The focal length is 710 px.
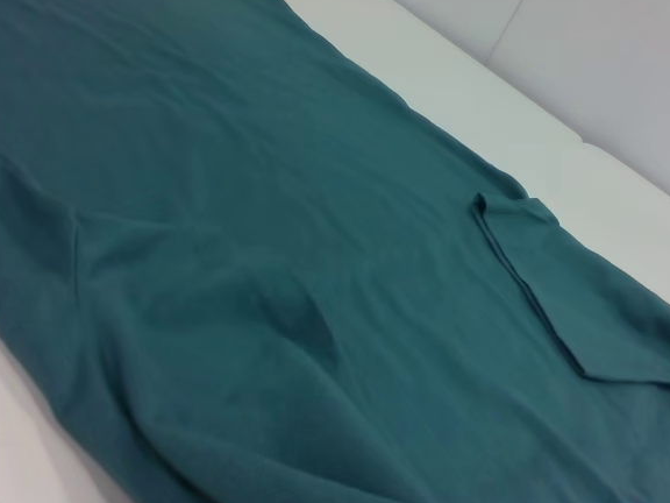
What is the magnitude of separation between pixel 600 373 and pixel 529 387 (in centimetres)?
6.4

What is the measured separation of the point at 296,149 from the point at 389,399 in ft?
0.764

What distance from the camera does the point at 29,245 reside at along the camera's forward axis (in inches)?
11.75

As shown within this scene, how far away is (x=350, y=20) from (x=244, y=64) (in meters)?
0.350

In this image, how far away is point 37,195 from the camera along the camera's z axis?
329mm

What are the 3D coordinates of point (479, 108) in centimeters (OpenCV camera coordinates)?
(16.7, -16.5, 82.6)

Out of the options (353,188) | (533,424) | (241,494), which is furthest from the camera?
(353,188)

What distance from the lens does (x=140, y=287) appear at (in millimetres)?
307

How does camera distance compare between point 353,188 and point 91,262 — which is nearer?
point 91,262

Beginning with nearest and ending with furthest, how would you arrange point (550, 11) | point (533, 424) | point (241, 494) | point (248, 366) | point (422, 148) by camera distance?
1. point (241, 494)
2. point (248, 366)
3. point (533, 424)
4. point (422, 148)
5. point (550, 11)

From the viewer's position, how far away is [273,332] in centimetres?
32.1

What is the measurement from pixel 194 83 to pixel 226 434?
1.077ft

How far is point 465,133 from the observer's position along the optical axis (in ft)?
2.365

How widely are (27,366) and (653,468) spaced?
1.010 ft

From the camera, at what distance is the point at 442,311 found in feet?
1.327

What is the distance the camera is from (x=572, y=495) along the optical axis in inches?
13.00

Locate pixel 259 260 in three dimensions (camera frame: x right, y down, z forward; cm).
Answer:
(-3.9, 0.5, 36.6)

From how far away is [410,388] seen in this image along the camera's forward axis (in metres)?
0.336

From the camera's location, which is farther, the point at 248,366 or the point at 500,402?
the point at 500,402

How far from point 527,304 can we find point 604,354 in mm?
53

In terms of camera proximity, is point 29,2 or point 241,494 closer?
point 241,494

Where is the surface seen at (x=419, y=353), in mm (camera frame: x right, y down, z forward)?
(43, 52, 362)

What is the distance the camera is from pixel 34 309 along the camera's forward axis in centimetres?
27.2
